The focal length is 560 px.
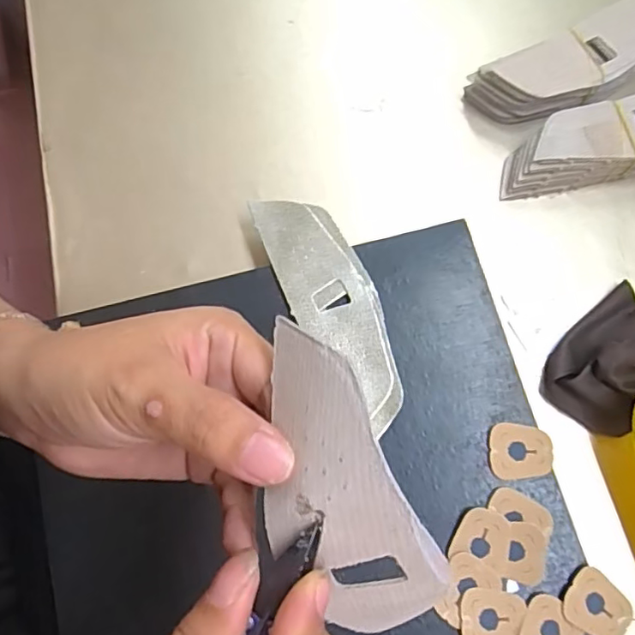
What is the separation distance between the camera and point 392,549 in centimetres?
16.4

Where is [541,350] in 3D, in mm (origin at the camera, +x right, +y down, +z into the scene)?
(154, 22, 383)

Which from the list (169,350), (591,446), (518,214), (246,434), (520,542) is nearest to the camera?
(246,434)

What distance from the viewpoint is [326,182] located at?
1.361 feet

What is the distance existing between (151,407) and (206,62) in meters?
0.348

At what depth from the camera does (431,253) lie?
0.375 meters

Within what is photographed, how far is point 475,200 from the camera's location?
414 millimetres

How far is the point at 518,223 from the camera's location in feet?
1.343

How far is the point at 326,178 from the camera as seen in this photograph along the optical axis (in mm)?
415

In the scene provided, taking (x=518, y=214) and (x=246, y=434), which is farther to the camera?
(x=518, y=214)

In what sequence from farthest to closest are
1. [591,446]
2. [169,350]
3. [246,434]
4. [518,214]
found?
[518,214] → [591,446] → [169,350] → [246,434]

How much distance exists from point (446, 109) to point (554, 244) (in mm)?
134

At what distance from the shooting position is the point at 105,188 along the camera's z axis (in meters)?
0.412

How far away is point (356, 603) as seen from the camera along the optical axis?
188mm

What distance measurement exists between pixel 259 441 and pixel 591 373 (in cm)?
28.3

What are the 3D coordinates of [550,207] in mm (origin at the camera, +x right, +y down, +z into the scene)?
(173, -81, 411)

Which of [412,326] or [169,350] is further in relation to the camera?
[412,326]

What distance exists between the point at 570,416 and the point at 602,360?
1.74 inches

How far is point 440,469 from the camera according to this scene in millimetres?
343

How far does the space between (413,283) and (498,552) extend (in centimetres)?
17.2

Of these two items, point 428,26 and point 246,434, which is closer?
point 246,434

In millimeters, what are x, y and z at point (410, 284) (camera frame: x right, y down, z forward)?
(62, -22, 370)

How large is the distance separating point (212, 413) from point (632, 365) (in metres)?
0.307
